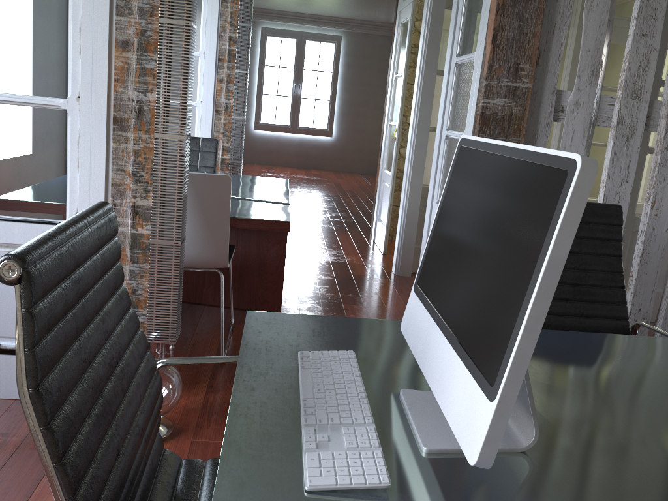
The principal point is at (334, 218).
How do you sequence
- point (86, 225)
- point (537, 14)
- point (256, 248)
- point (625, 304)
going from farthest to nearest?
point (256, 248) > point (537, 14) > point (625, 304) > point (86, 225)

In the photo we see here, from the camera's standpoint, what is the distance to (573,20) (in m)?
4.48

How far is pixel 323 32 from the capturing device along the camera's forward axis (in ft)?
37.4

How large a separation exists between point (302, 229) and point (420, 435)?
5057 mm

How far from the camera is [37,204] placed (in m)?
2.16

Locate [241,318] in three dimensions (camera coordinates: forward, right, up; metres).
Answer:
(3.36, -0.54, -0.58)

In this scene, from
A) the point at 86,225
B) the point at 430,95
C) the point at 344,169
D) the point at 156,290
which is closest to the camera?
the point at 86,225

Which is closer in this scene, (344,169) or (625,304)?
(625,304)

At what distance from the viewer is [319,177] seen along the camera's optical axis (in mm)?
10611

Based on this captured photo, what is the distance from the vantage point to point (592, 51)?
2.13 meters

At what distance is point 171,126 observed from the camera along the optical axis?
2098 mm

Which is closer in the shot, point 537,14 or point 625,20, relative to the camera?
point 537,14

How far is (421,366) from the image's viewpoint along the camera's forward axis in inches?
40.2

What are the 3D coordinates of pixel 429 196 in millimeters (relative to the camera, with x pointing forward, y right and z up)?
(3724, 616, 143)

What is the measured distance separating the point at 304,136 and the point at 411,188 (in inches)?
297

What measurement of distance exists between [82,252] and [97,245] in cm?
8

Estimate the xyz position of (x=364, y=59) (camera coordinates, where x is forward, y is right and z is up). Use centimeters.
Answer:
(1155, 61, 318)

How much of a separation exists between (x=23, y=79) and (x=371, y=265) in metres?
3.23

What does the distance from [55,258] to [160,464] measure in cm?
64

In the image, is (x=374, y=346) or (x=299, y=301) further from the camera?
(x=299, y=301)

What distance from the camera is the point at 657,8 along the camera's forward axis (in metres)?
2.12

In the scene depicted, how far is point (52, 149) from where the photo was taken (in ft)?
6.96

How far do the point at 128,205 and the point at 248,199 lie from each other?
140 centimetres
